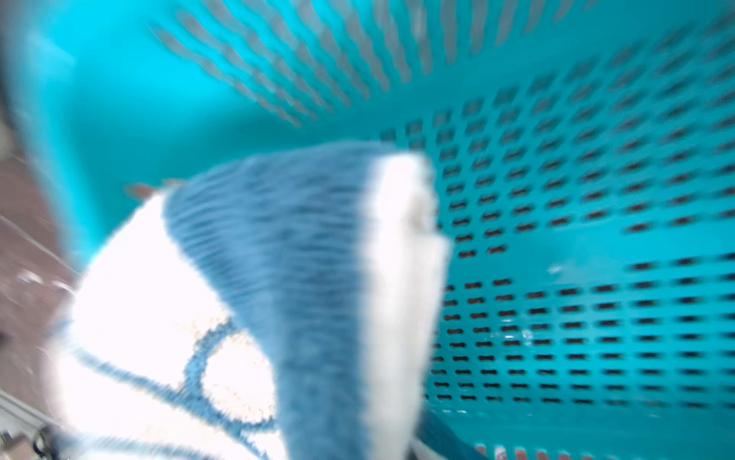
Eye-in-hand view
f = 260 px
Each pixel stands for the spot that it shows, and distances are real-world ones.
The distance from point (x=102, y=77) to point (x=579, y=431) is 31 cm.
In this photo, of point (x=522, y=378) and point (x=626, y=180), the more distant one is point (x=522, y=378).
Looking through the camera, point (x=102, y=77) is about 12 cm away.
